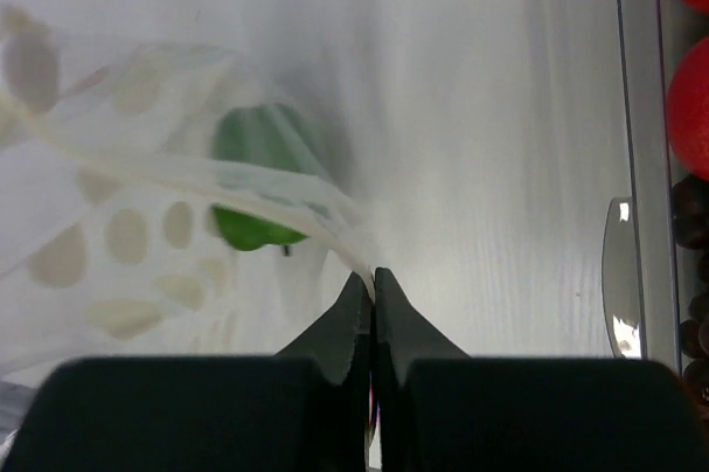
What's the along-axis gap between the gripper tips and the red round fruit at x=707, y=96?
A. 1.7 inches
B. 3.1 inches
B. 3.1 inches

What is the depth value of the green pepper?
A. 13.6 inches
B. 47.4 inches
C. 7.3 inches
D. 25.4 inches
A. 13.6 inches

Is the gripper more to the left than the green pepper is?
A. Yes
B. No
B. No

